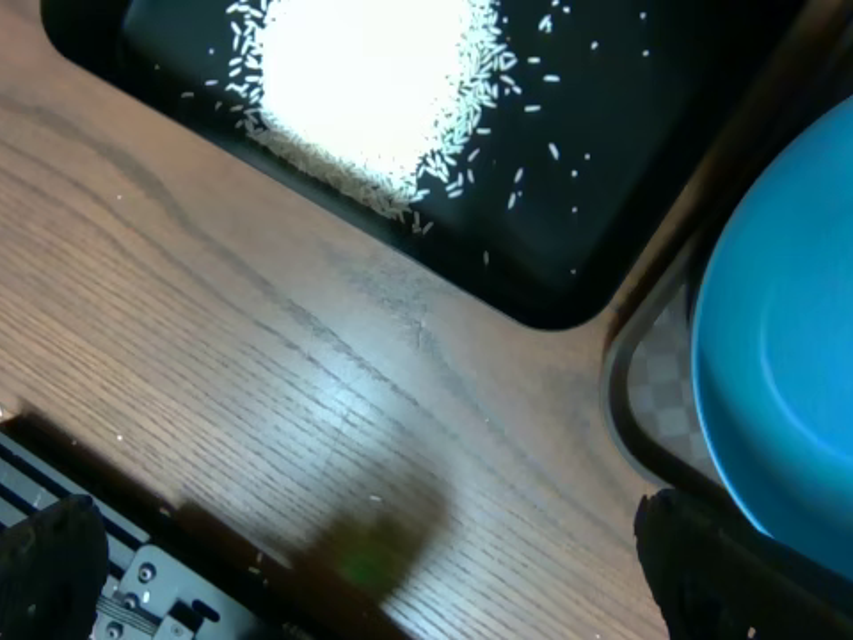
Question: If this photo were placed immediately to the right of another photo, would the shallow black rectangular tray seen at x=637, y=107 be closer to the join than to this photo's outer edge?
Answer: No

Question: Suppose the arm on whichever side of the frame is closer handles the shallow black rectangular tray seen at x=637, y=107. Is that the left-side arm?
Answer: No

